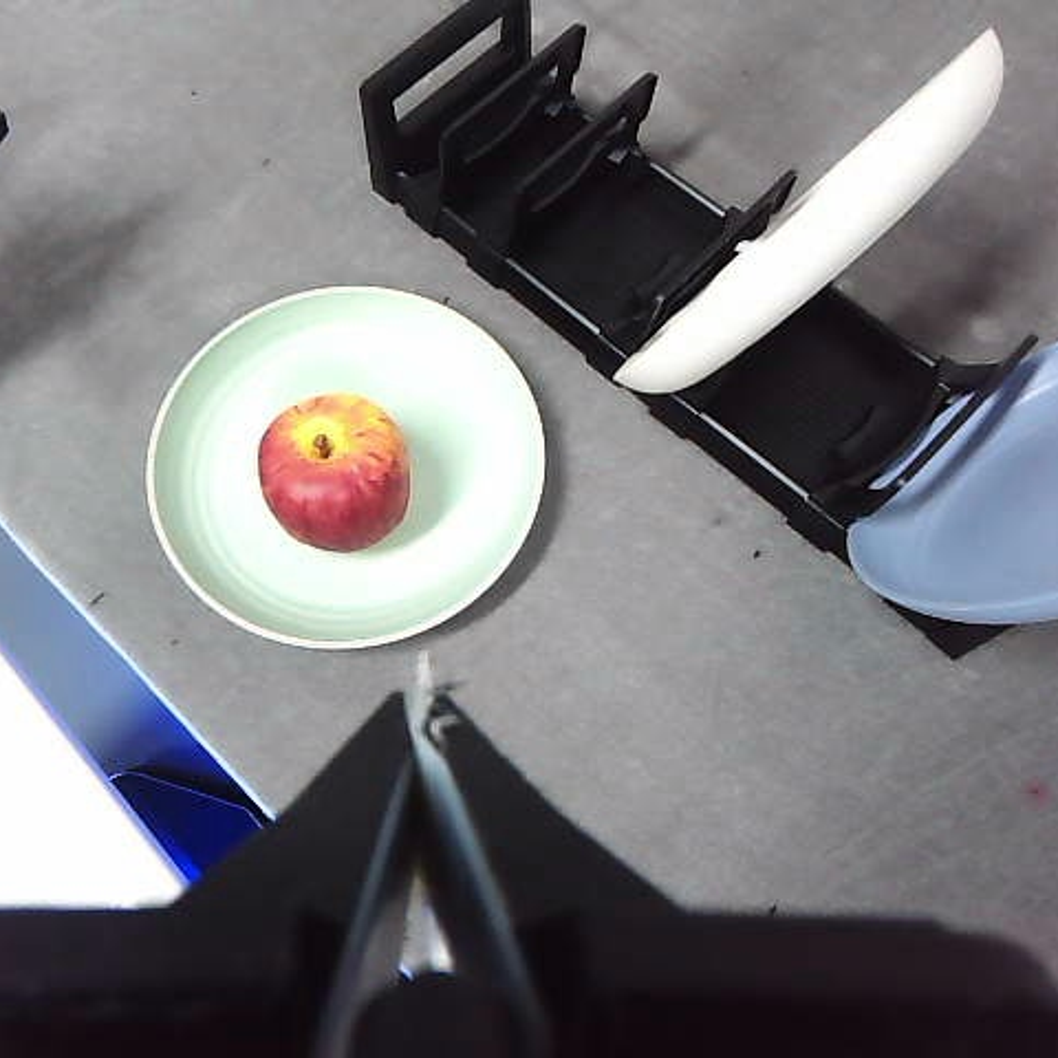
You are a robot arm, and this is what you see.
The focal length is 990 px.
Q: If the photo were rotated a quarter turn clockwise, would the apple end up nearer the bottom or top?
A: top
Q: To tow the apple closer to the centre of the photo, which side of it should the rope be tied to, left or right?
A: right
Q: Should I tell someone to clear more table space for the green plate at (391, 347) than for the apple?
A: yes
